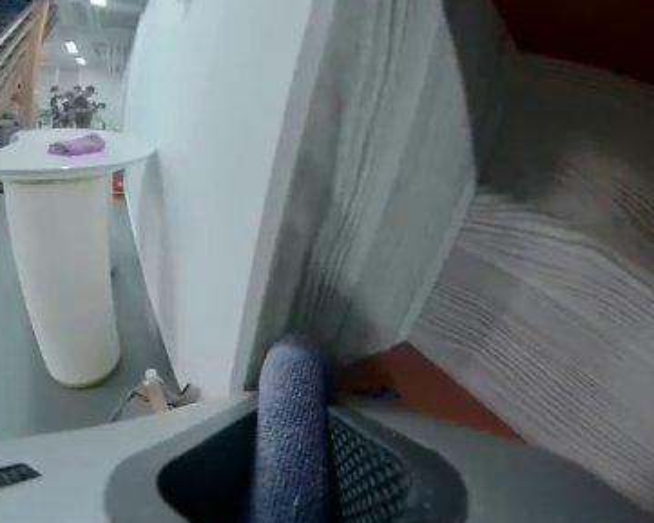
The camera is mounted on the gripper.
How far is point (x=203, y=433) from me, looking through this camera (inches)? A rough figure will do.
About 3in
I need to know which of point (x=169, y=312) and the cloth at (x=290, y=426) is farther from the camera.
Point (x=169, y=312)
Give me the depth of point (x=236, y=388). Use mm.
About 111mm
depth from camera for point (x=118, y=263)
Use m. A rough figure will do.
About 1.30m
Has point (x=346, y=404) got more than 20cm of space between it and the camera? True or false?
False
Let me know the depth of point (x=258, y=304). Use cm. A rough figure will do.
About 9cm
